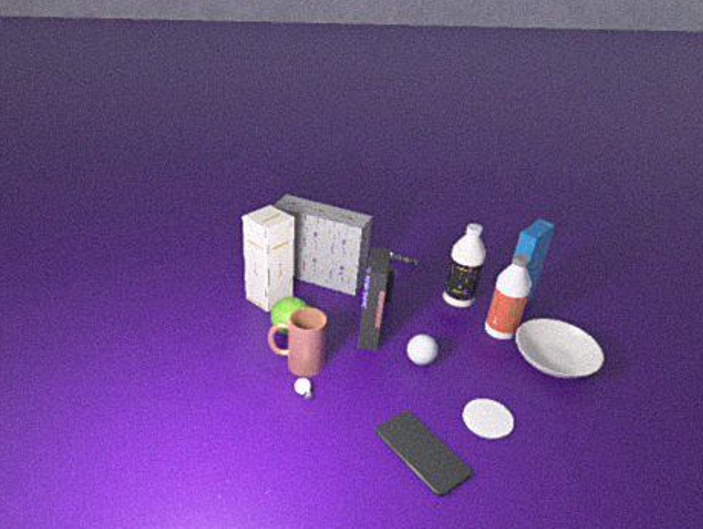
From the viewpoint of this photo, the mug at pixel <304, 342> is 97.4 cm away.
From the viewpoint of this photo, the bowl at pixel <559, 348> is 113.3 cm away.
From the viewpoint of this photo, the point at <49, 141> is 179.4 cm away.
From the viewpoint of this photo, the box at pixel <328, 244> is 119.9 cm away.
